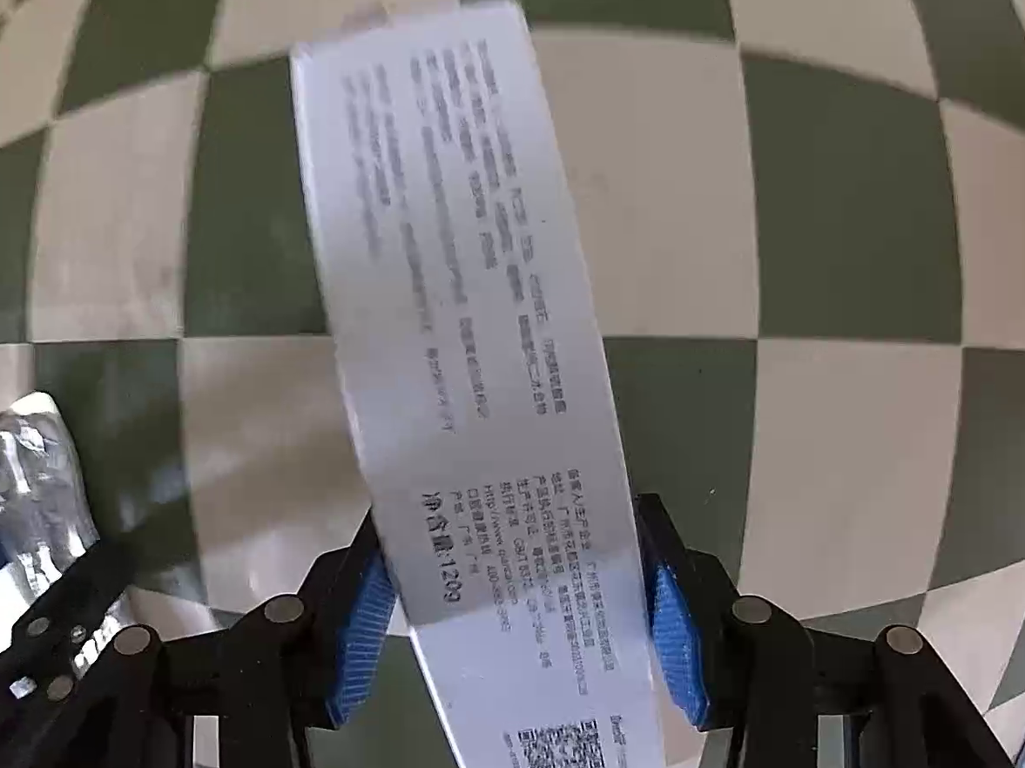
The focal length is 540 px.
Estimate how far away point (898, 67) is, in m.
0.126
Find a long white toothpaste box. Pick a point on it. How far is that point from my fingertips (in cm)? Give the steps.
Where the fingertips would meet: at (522, 519), depth ≈ 12.9 cm
Long white toothpaste box: at (470, 334), depth ≈ 9.1 cm
Forward = object depth − fingertip depth = 9.1 − 12.9 = -3.8 cm
Right of the fingertips ≈ -0.9 cm
Down from the fingertips ≈ -4.3 cm
Straight-line distance = √(forward² + right² + down²) = √((-3.8)² + (-0.9)² + (-4.3)²) = 5.8 cm
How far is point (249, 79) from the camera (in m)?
0.131
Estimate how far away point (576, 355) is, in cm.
9.3
